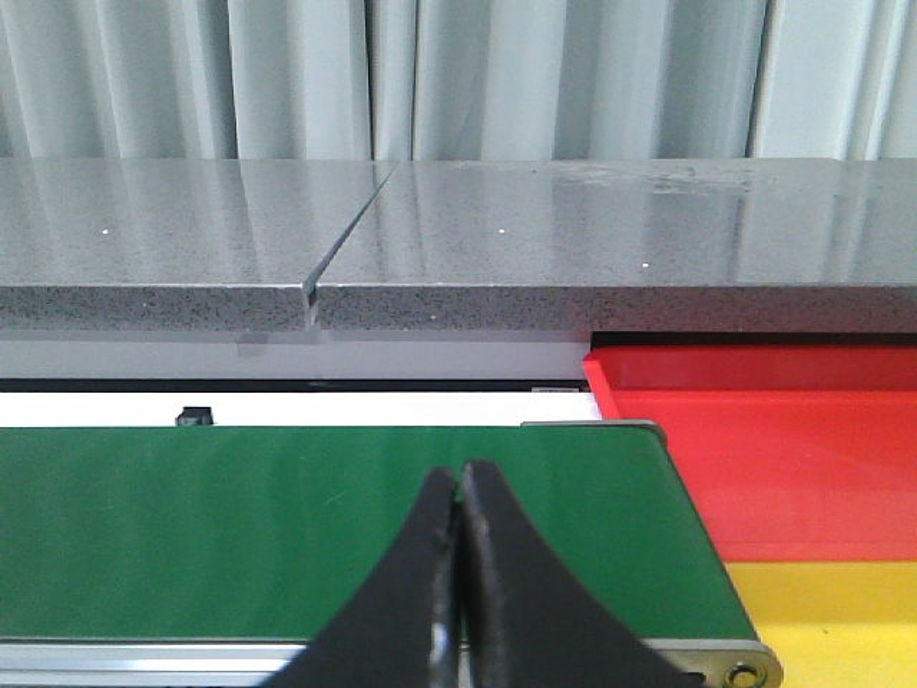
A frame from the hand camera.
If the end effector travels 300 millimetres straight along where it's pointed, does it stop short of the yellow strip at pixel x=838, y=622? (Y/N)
N.
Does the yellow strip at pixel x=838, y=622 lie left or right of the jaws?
Right.
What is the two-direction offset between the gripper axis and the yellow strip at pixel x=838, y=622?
182 millimetres to the right / 183 millimetres down.
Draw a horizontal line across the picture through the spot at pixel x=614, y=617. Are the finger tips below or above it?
Above.
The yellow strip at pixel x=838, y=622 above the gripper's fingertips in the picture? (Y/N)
N.
